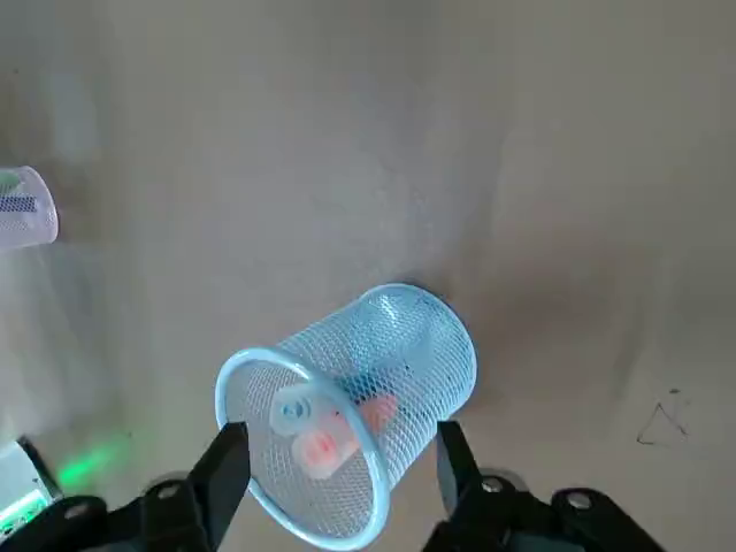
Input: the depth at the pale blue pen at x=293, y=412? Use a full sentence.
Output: The pale blue pen at x=293, y=412 sits 0.150 metres from the camera.
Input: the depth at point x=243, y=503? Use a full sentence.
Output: Point x=243, y=503 sits 0.413 metres from the camera.
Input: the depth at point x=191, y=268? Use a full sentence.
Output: Point x=191, y=268 sits 0.346 metres from the camera.
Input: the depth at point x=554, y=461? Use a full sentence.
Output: Point x=554, y=461 sits 0.219 metres from the camera.
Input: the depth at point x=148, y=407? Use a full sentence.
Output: Point x=148, y=407 sits 0.468 metres from the camera.
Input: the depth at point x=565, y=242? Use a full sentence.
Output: Point x=565, y=242 sits 0.186 metres from the camera.
